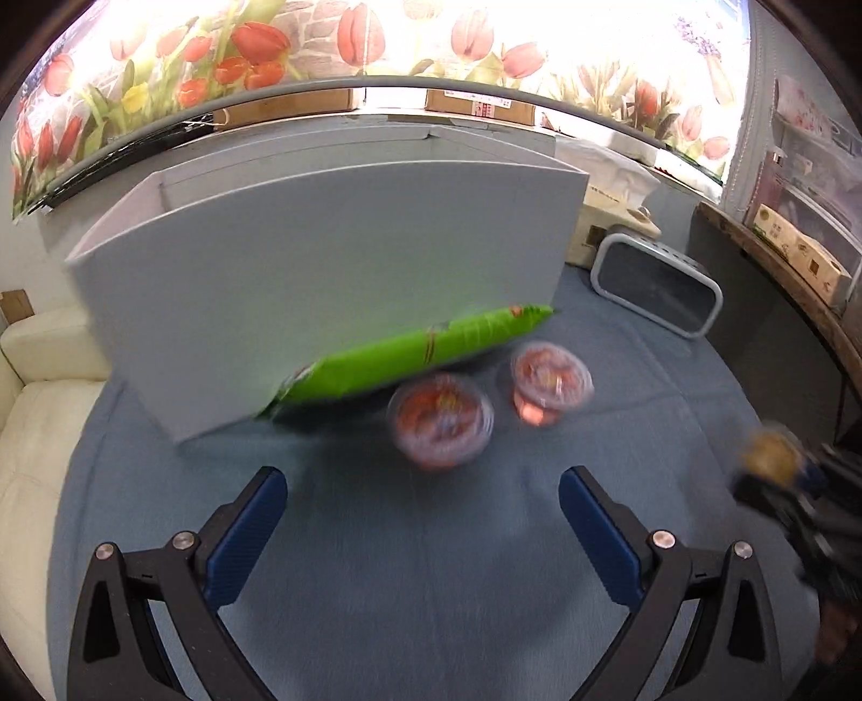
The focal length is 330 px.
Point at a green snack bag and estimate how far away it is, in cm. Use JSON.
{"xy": [363, 368], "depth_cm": 11.9}
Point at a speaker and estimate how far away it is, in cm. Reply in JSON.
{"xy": [635, 271], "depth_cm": 25.3}
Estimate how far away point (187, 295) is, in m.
0.105
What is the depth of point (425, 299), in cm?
17.9
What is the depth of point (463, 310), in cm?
20.2
